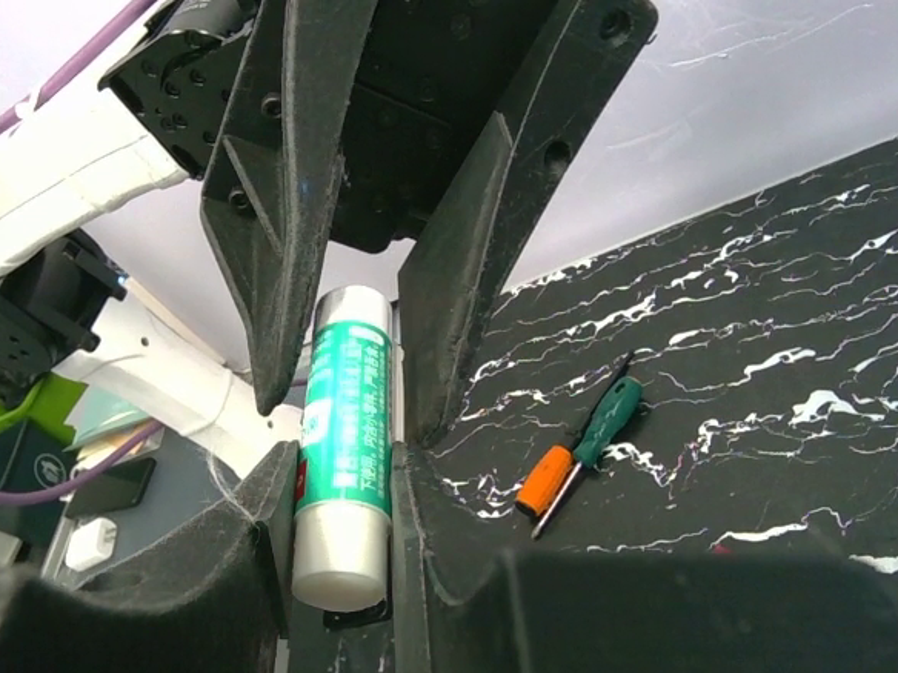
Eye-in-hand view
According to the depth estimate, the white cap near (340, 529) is 0.120 m from the camera.
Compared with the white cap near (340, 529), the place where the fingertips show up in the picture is higher.
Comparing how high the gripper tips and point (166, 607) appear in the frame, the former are higher.
